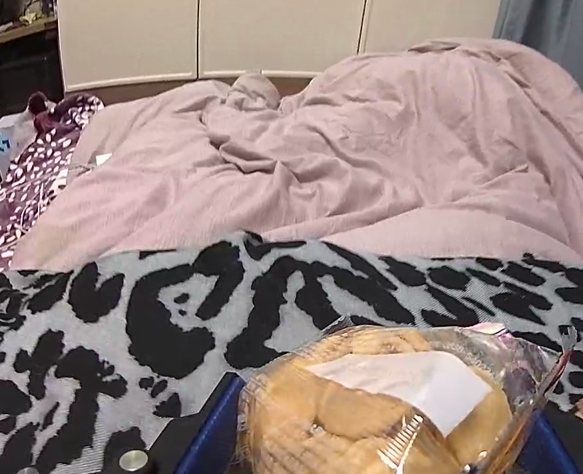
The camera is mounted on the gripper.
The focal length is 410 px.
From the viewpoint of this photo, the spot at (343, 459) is 78 mm away.
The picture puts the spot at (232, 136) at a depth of 669 mm.
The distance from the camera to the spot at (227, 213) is 510 mm.
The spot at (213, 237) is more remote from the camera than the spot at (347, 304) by 273 mm.
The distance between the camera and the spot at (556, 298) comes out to 220 mm.
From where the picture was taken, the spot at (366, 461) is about 75 mm away.
